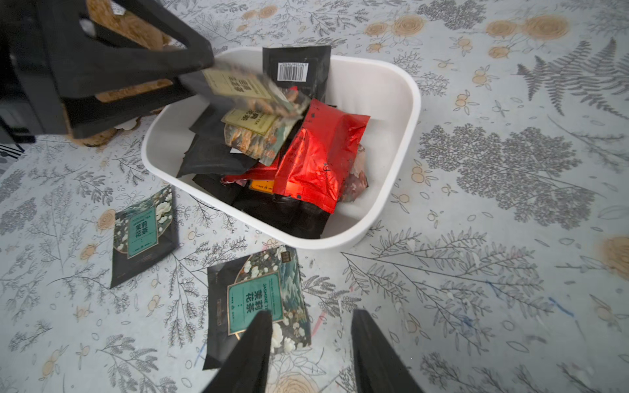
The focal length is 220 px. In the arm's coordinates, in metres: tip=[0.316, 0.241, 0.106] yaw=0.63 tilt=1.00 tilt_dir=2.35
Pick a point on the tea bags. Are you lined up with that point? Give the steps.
Tea bags: pixel (316, 153)
Spot straight below the gripper: (339, 326)
Error right in the image ≈ -0.003 m
Error up in the image ≈ 0.105 m
Image right, in the arm's axes = (cos(yaw), sin(yaw)) = (cos(0.63), sin(0.63)) = (0.808, 0.589)
Image up, in the arm's axes = (-sin(yaw), cos(yaw)) = (-0.589, 0.808)
Move = error right · image right + error up · image up = -0.003 · (0.808, 0.589) + 0.105 · (-0.589, 0.808) = (-0.064, 0.083) m
Target = tip + move = (0.316, 0.241) + (-0.064, 0.083) = (0.252, 0.324) m
Distance to move = √((-0.064)² + 0.083²) = 0.105 m
Lined up (within 0.02 m)? 0.105 ≥ 0.02, so no
